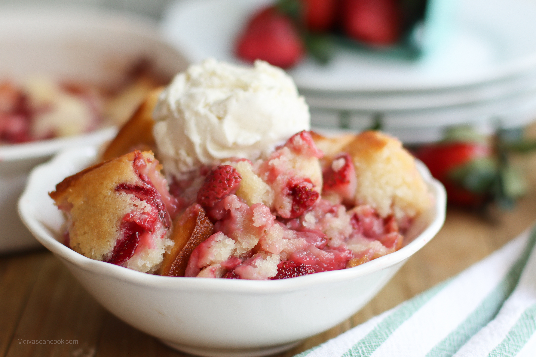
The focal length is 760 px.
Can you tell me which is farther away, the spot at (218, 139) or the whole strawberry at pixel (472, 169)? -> The whole strawberry at pixel (472, 169)
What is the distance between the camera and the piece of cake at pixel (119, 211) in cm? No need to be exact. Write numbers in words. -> Twenty-four centimetres
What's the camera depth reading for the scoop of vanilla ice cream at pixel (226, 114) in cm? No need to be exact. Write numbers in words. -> Twenty-six centimetres
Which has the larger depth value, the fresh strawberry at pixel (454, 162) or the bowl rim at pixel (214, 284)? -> The fresh strawberry
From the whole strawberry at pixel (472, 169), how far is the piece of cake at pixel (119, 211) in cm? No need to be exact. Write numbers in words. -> Eighteen centimetres
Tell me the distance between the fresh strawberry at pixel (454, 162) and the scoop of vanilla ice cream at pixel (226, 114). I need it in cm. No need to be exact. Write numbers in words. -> Fourteen centimetres
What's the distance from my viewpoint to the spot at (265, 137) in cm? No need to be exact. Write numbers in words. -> Twenty-six centimetres
